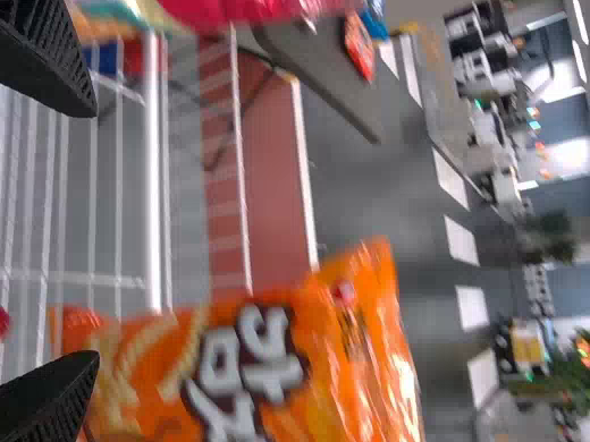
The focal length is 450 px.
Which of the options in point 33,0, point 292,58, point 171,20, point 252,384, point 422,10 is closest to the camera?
point 33,0

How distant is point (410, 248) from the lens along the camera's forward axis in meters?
4.421

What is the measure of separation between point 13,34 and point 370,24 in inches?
63.38

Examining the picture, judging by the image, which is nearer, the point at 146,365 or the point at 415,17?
the point at 146,365

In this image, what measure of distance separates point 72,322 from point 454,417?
16.206 ft

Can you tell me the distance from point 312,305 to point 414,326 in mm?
4104

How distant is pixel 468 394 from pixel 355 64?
462.7 centimetres

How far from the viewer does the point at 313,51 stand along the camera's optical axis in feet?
3.997

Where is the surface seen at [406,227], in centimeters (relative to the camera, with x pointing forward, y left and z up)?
(445.0, -109.5, -6.3)

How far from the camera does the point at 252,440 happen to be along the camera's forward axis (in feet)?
0.731

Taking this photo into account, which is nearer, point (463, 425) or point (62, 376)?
point (62, 376)

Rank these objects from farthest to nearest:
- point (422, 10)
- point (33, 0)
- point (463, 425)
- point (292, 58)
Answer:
1. point (463, 425)
2. point (422, 10)
3. point (292, 58)
4. point (33, 0)

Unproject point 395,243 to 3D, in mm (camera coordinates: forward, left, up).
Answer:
(4100, -908, -203)

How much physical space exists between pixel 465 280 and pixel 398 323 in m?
6.050

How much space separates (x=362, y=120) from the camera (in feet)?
4.707

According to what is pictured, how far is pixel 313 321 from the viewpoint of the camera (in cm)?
23.0

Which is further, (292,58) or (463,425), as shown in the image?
(463,425)

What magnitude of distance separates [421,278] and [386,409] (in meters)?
4.470

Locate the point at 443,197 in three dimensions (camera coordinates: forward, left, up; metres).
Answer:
(5.786, -1.883, 0.295)

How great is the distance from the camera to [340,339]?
227mm

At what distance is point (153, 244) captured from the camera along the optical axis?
37.7cm

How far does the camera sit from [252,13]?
299mm

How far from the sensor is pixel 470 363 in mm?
5315
